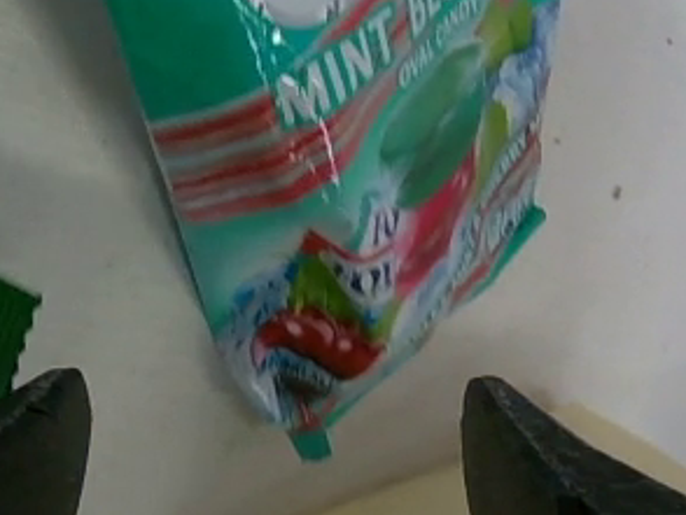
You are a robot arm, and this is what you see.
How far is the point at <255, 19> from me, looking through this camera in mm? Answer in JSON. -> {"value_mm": 150}
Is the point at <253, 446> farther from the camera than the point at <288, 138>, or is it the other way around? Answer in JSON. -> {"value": "point at <253, 446>"}
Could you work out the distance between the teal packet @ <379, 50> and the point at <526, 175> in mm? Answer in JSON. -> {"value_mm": 96}
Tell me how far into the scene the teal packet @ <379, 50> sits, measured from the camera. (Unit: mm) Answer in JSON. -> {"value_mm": 173}
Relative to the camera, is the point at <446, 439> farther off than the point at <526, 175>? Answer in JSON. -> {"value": true}
